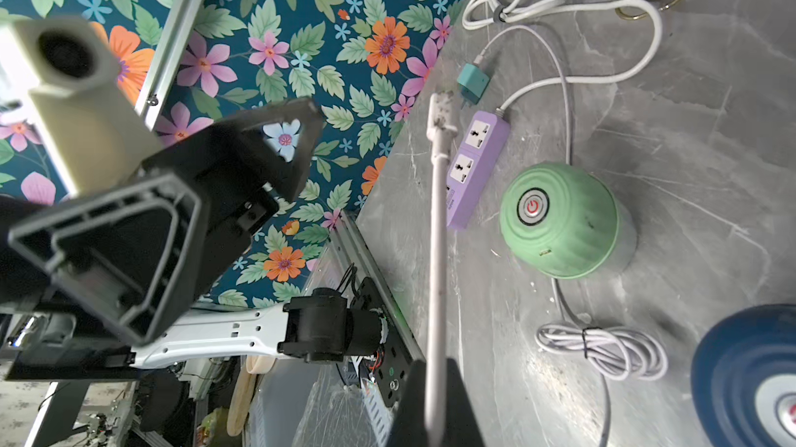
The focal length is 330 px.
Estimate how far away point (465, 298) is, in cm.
43.4
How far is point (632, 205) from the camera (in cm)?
31.6
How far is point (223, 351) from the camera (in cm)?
43.6
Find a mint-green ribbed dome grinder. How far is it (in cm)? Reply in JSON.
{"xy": [569, 230], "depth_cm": 24.4}
